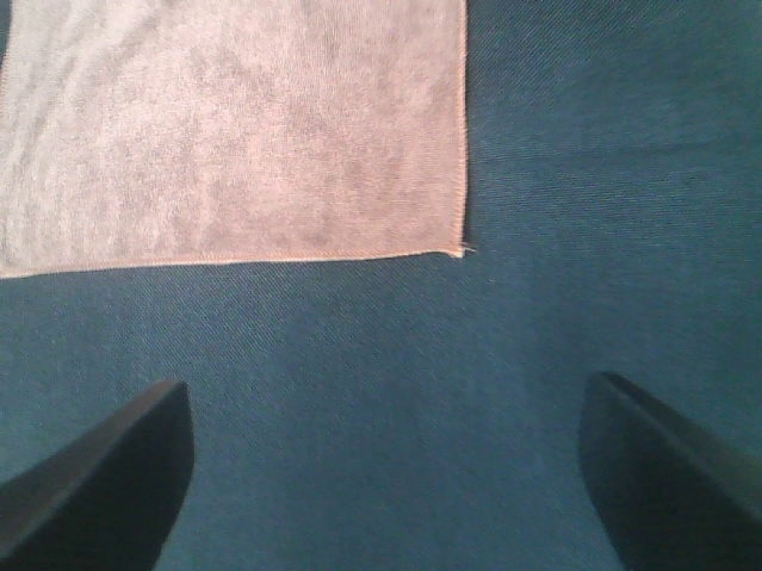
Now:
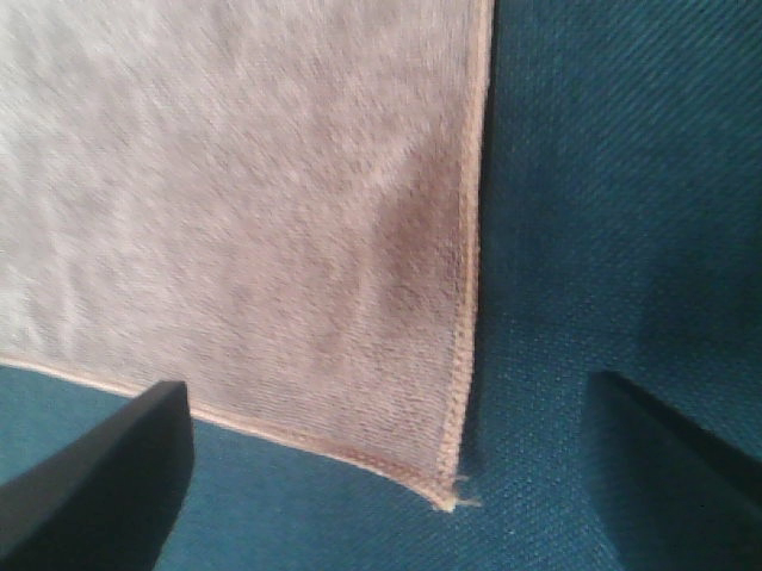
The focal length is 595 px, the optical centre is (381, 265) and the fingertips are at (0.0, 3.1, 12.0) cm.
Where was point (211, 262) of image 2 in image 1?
[312, 165]
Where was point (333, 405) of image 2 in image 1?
[386, 232]
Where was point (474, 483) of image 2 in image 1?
[471, 244]
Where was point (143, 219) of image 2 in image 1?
[268, 149]
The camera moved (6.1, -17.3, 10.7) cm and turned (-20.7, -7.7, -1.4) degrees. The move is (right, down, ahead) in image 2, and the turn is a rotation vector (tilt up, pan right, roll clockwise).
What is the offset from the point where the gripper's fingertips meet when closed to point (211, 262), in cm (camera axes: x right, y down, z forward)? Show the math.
In image 1: (312, 165)
Lens distortion: small
Without the rotation = (312, 165) rotated by (20.7, 7.7, 1.4) degrees = (395, -81)
Disparity in y = -81 − 262 = -343 px
Pixels from centre = -81 − 265 = -346 px
Depth = (focal length × move down − pixels from centre × move ahead) ÷ disparity = (595 × (-17.3) − (-346) × 10.7) ÷ (-343) = (-10293.5 − (-3702.2)) ÷ (-343) = -6591.3 ÷ (-343) = 19.2 cm
Right of the camera = (x − centre x) × depth ÷ focal length = (211 − 381) × 19.2 ÷ 595 = -5.5 cm
Down from the camera = (y − centre y) × depth ÷ focal length = (262 − 265) × 19.2 ÷ 595 = -0.1 cm
From the fingertips = (right, down, depth) − fingertips = (-5.5, -0.1, 19.2) − (0.0, 3.1, 12.0) = (-5.5, -3.2, 7.2) cm
Would the fingertips close on that exact spot? no
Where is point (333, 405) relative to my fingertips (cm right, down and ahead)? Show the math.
In image 1: (386, 232)
Lens distortion: small
Without the rotation = (386, 232) rotated by (20.7, 7.7, 1.4) degrees = (475, 1)
Disparity in y = 1 − 405 = -404 px
Pixels from centre = 1 − 265 = -264 px
Depth = (focal length × move down − pixels from centre × move ahead) ÷ disparity = (595 × (-17.3) − (-264) × 10.7) ÷ (-404) = (-10293.5 − (-2824.8)) ÷ (-404) = -7468.7 ÷ (-404) = 18.5 cm
Right of the camera = (x − centre x) × depth ÷ focal length = (333 − 381) × 18.5 ÷ 595 = -1.5 cm
Down from the camera = (y − centre y) × depth ÷ focal length = (405 − 265) × 18.5 ÷ 595 = 4.4 cm
From the fingertips = (right, down, depth) − fingertips = (-1.5, 4.4, 18.5) − (0.0, 3.1, 12.0) = (-1.5, 1.3, 6.5) cm
Would the fingertips close on that exact spot? no
